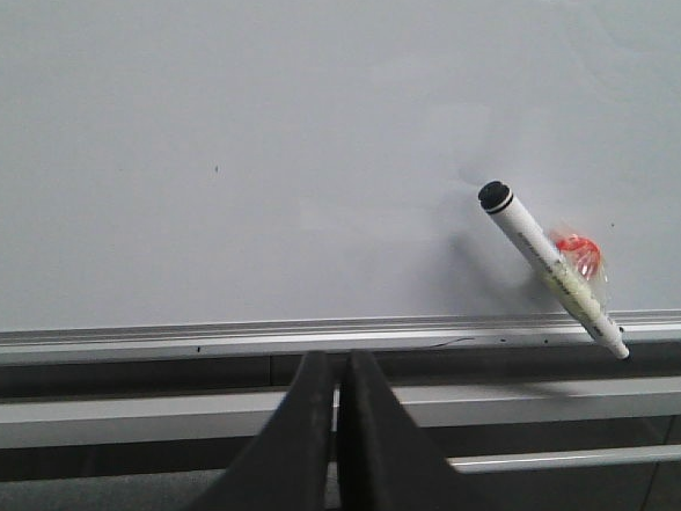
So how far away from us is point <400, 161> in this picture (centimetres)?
26.9 cm
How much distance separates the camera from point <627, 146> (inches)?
10.9 in
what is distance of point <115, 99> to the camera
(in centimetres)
24.4 cm
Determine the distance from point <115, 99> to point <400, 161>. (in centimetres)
13.0 cm
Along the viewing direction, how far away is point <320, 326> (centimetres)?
30.9 cm
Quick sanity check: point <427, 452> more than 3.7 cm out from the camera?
Yes
